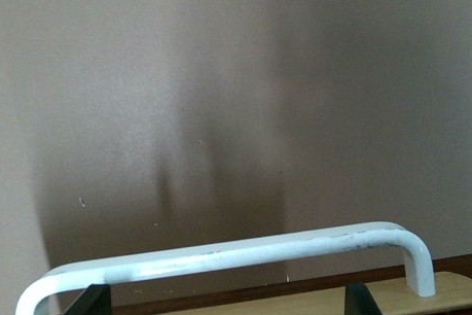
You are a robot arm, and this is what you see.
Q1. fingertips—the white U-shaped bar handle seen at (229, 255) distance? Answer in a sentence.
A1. The white U-shaped bar handle seen at (229, 255) lies roughly 1.9 cm from the fingertips.

